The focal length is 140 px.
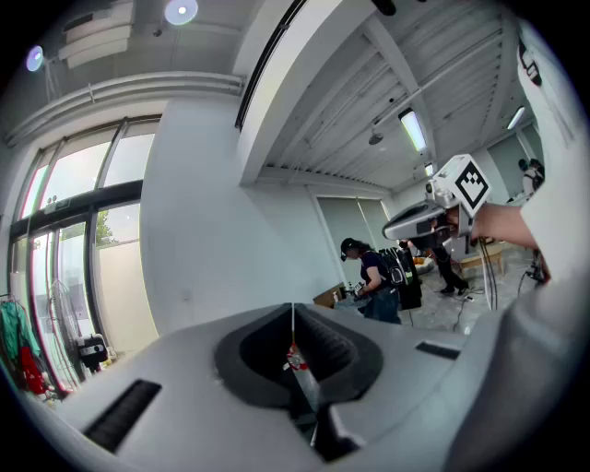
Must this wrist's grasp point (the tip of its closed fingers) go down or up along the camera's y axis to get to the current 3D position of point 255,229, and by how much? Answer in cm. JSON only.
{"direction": "up", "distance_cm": 13.5}

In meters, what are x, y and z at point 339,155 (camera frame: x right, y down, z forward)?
(0.746, -1.307, 1.998)

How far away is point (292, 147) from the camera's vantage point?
160.3cm

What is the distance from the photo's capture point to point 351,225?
286.1 centimetres

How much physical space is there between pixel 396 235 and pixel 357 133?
2108 millimetres

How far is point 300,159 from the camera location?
6.096ft

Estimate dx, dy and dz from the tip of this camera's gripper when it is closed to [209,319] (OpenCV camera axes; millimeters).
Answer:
(-793, 731, 963)

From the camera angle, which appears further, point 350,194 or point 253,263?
point 350,194

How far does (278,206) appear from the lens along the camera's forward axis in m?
1.84

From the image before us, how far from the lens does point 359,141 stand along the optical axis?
5.732 ft

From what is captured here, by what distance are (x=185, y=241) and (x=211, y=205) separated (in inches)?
19.16

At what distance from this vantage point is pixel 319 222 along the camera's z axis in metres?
2.15

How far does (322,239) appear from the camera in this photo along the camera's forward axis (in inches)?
81.60

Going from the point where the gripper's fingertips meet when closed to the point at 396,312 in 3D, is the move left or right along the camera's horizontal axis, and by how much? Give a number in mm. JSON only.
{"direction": "right", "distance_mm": 1098}

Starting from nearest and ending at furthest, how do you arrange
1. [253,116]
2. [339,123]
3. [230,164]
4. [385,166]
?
[253,116]
[339,123]
[230,164]
[385,166]

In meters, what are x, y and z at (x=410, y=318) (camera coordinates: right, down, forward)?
(1.283, 0.905, 1.116)

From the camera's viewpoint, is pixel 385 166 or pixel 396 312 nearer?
pixel 396 312

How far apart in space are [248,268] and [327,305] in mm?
1151

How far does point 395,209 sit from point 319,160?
12.645 feet

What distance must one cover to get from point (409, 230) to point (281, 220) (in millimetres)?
1662

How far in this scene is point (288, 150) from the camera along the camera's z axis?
1641 millimetres

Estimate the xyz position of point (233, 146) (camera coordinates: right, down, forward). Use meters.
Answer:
(-0.887, -1.339, 1.759)

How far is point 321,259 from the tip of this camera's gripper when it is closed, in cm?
189.2

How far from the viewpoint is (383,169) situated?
274.1 centimetres

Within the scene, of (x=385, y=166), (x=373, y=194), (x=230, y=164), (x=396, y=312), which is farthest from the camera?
(x=373, y=194)

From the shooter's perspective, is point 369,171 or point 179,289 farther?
point 369,171

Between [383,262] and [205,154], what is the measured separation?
8.188ft
